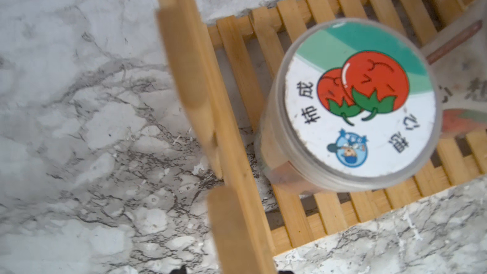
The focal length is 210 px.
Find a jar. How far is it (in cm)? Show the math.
Position in the image: (348, 134)
Edges: (342, 18), (350, 191)
Span in pixels = sqrt((350 - 342)^2 + (191 - 18)^2) = 173 px
Real span: about 8.0 cm
Distance = focal length * real span / span in pixels = 210 * 8.0 / 173 = 9.7 cm
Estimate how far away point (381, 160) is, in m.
0.095
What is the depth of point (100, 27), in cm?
21.8
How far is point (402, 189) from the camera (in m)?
0.184
